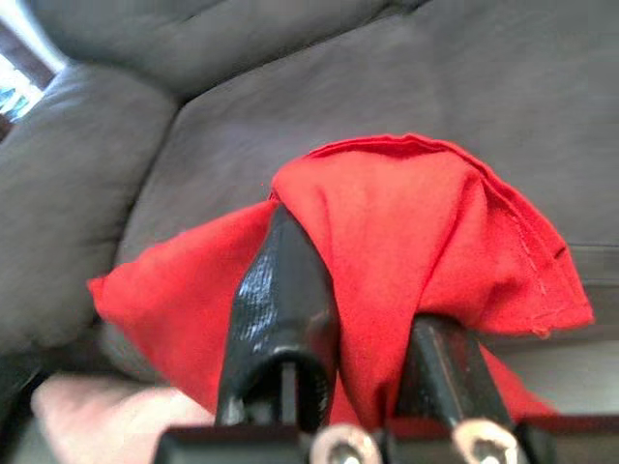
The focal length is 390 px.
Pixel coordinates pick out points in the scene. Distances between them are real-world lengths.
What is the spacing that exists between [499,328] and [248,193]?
0.42 meters

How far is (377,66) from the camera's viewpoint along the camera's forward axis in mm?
530

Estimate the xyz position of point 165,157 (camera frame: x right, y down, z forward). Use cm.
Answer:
(-24.1, -11.4, 65.0)

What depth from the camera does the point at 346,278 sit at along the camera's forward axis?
58mm

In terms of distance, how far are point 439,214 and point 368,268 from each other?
0.02 metres

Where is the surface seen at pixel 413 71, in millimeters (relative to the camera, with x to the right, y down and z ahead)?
(130, -195, 493)

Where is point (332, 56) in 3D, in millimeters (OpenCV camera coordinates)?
(33, -259, 599)

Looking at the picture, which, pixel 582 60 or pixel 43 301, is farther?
pixel 43 301

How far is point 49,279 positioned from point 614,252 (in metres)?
0.58

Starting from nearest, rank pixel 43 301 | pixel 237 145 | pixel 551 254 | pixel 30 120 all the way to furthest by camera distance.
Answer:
pixel 551 254 → pixel 43 301 → pixel 237 145 → pixel 30 120

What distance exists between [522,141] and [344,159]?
35.1 centimetres

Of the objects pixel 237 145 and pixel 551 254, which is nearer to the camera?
pixel 551 254

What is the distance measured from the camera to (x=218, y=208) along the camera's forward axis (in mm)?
481

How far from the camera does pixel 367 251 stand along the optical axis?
0.197 ft

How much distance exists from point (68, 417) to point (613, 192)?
0.75 m

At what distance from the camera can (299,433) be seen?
53 mm

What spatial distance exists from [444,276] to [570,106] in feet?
1.26

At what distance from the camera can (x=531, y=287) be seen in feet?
0.24

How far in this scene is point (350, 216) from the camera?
0.06m

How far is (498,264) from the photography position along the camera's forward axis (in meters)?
0.07

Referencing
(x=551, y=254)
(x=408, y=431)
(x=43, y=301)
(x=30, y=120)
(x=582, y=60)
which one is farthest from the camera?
(x=30, y=120)

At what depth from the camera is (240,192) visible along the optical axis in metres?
0.48
